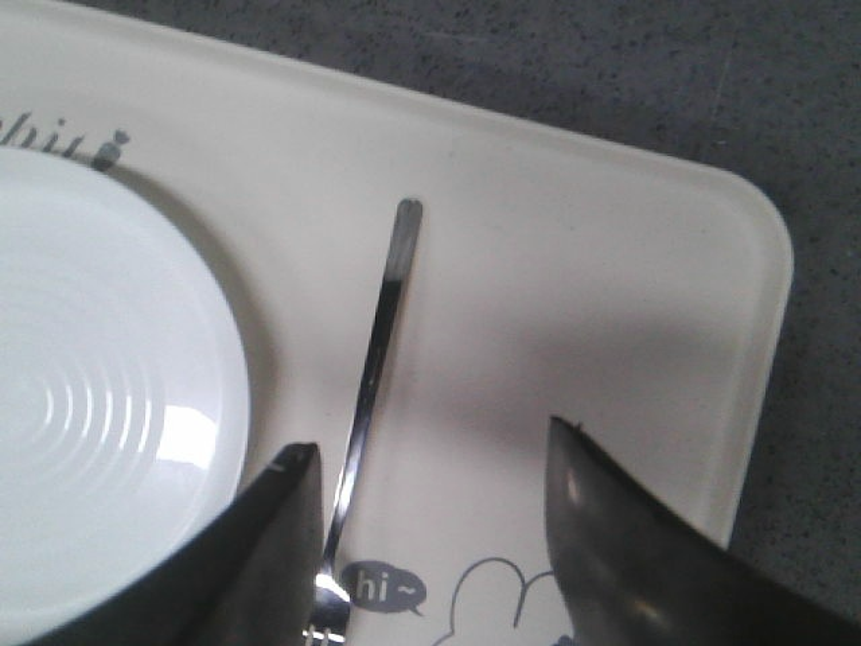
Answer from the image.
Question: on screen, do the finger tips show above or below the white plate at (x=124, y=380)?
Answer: Below

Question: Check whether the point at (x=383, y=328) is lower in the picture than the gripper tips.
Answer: No

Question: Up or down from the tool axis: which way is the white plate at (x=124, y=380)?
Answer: Down

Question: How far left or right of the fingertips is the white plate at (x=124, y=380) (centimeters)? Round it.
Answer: 11 centimeters left

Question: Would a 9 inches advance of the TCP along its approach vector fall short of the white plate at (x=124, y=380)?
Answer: No

